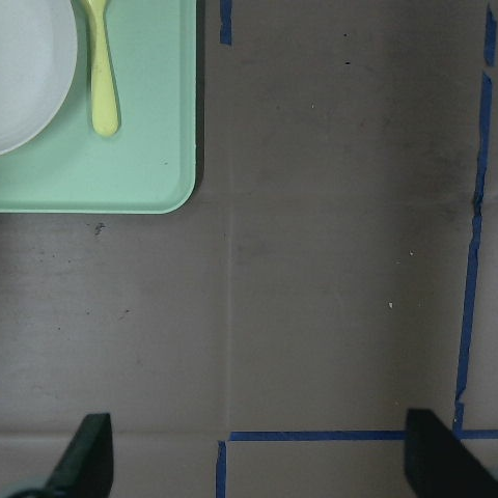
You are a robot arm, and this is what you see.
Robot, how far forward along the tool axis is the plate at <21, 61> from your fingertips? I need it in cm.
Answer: 27.9 cm
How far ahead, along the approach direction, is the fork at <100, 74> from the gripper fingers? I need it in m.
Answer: 0.277 m
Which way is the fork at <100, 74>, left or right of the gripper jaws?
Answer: left
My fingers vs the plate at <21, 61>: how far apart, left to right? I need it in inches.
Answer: 7.4 in to the left
